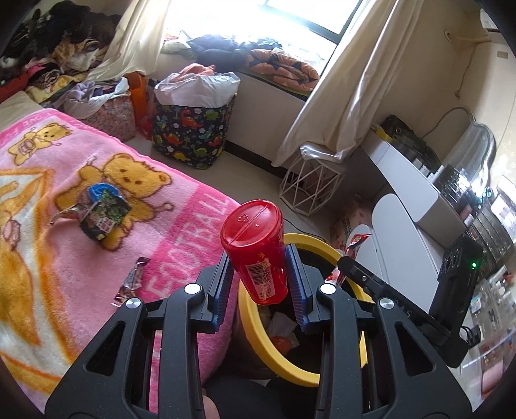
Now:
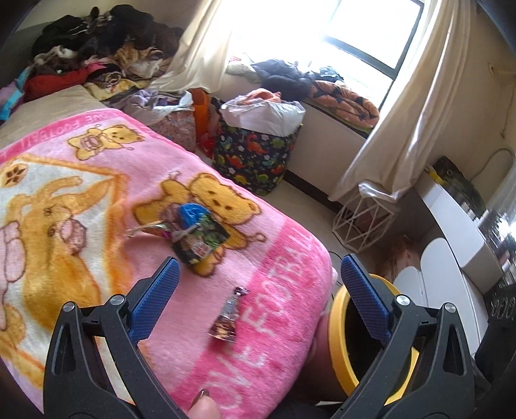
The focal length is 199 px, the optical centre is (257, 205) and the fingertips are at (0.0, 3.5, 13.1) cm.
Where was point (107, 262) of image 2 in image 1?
[36, 250]
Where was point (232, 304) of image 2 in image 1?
[133, 274]
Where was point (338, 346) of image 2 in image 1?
[248, 320]
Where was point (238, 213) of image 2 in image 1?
[147, 186]
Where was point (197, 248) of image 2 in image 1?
[102, 224]
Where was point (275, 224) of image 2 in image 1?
[185, 192]
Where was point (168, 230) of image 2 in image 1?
[80, 211]
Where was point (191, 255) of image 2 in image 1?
[97, 231]
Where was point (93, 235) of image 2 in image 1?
[25, 229]
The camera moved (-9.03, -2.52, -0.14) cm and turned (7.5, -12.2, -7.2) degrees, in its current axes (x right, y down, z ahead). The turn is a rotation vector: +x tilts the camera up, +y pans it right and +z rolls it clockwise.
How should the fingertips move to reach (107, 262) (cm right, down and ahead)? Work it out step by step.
Same point in image 1: (36, 250)
Lens distortion: too large to triangulate
Depth ≈ 19.2 cm
Right of the camera ≈ -19.1 cm
Down from the camera ≈ 7.3 cm
Offset = (right, down, depth) − fingertips = (-19.1, 7.3, 19.2) − (0.0, 3.5, 13.1) = (-19.1, 3.8, 6.1) cm
Is that point where the fingertips would close? no
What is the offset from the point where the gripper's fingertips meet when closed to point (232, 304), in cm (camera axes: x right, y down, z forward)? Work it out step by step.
Same point in image 1: (133, 274)
Lens distortion: too large to triangulate
Depth ≈ 22.0 cm
Right of the camera ≈ -3.1 cm
Down from the camera ≈ 12.2 cm
Offset = (right, down, depth) − fingertips = (-3.1, 12.2, 22.0) − (0.0, 3.5, 13.1) = (-3.1, 8.7, 8.9) cm
Is that point where the fingertips would close? no
